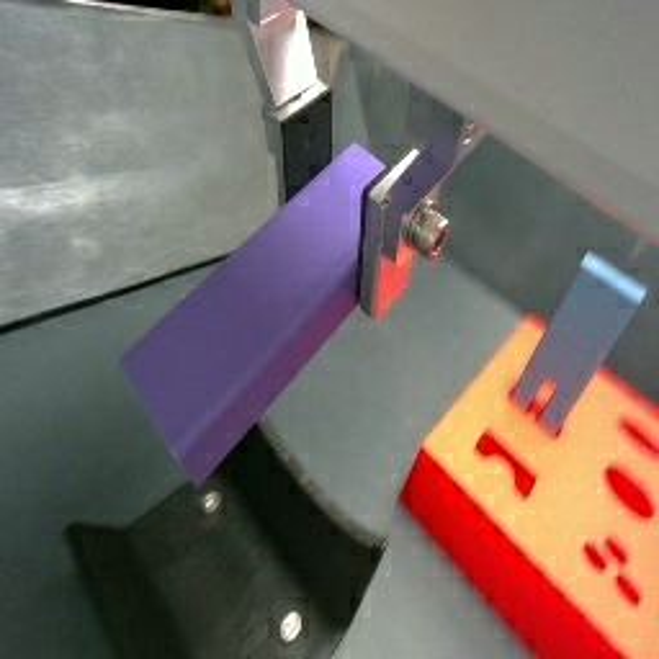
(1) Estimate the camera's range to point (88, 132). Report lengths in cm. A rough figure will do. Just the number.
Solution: 36
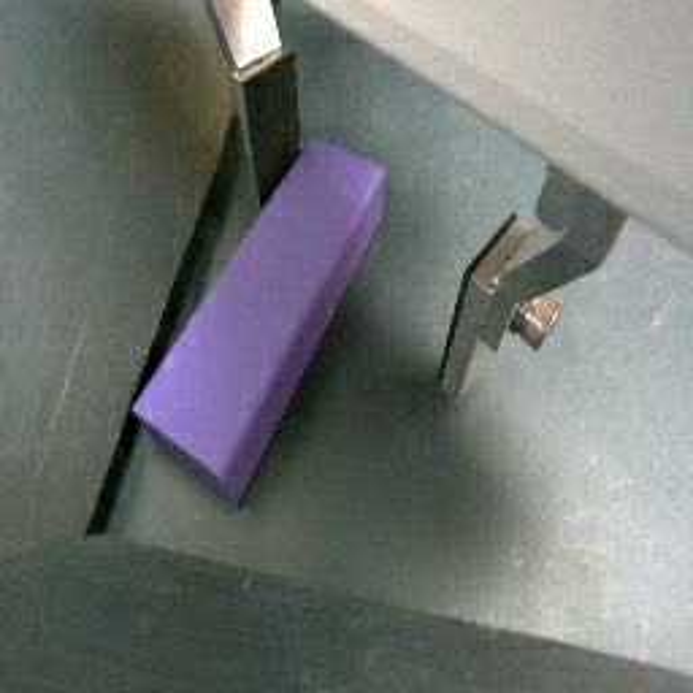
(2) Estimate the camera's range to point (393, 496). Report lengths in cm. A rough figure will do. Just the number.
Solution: 13
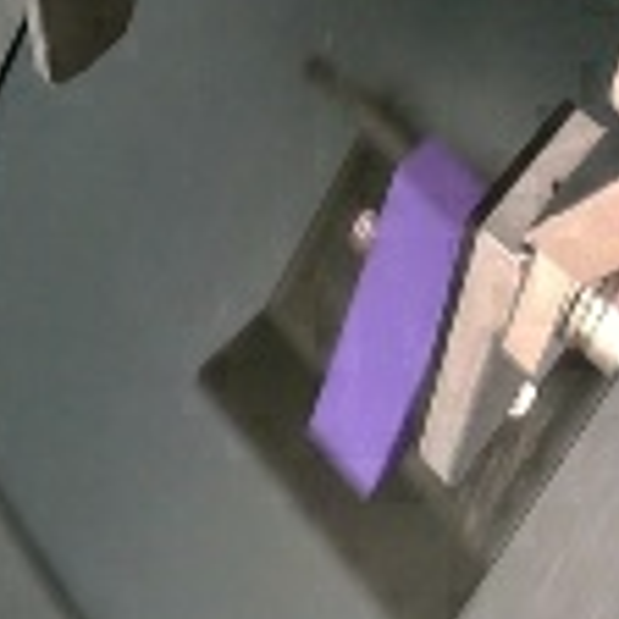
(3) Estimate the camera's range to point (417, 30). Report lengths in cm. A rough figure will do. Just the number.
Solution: 35
